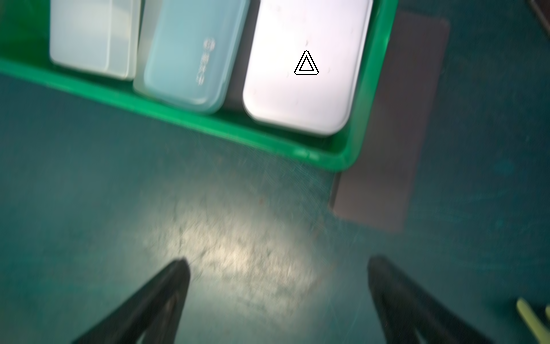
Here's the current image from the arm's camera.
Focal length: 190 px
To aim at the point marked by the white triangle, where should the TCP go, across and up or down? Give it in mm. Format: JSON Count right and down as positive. {"right_mm": 25, "down_mm": -87}
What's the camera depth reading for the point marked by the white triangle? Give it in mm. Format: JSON {"result_mm": 157}
